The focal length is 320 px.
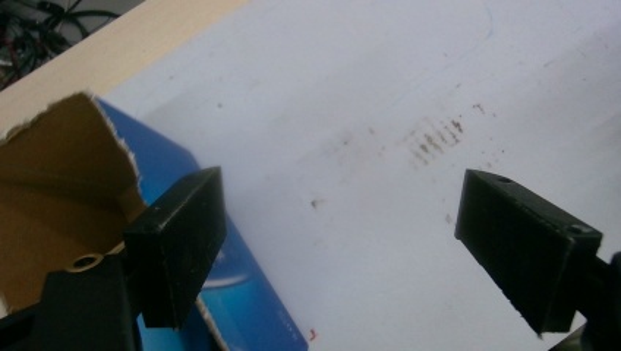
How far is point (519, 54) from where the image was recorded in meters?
0.359

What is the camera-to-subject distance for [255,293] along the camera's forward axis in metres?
0.281

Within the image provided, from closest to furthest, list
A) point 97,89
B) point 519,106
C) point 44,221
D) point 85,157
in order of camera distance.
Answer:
point 44,221 → point 85,157 → point 519,106 → point 97,89

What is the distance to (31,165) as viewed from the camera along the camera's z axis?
23.0cm

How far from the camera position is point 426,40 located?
14.37 inches

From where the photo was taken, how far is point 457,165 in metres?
0.344

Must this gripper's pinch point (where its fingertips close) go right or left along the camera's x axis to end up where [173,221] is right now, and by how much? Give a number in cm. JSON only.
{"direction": "left", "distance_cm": 4.1}

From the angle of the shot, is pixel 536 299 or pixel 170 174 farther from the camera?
pixel 170 174

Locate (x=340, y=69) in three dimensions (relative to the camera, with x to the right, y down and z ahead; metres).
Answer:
(0.034, -0.122, 0.364)

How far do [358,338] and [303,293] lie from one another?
0.072 m

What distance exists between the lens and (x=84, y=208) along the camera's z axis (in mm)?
288

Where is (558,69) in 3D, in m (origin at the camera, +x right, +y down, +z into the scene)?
(0.279, -0.120, 0.355)

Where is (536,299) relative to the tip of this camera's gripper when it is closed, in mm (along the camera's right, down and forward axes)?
(42, 21, -41)

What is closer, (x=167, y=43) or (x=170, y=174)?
(x=170, y=174)

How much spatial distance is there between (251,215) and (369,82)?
0.199 metres

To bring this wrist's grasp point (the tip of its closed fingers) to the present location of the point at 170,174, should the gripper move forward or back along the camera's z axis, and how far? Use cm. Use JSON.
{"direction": "forward", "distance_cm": 14.0}

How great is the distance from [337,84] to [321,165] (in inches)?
3.79

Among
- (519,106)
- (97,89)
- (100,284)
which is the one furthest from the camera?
(97,89)

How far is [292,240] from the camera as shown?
34.0 centimetres

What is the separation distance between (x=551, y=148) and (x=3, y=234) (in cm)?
48.5

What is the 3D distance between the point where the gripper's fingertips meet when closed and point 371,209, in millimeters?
236

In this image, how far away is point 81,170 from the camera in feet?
0.890

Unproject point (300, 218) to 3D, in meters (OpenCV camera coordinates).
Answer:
(-0.011, 0.046, 0.343)

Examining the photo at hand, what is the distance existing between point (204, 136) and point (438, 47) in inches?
11.27

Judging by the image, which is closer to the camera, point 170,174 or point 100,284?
point 100,284

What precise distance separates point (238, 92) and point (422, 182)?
22.9 centimetres

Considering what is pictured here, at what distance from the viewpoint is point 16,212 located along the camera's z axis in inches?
8.74
